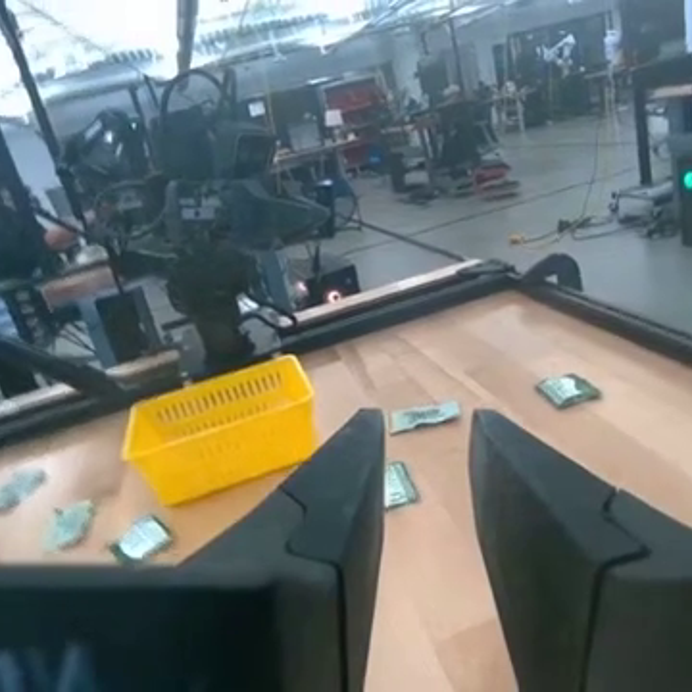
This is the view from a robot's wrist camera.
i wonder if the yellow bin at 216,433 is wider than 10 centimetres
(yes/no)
Yes
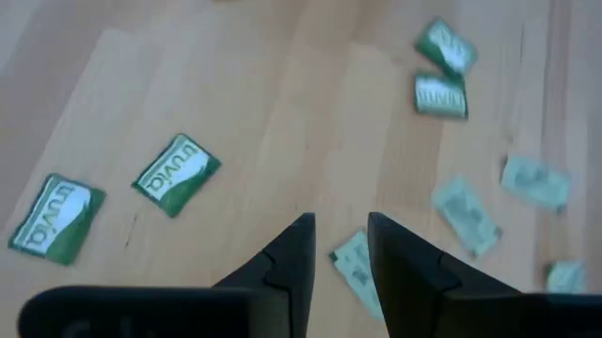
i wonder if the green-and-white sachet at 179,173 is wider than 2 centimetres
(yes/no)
Yes
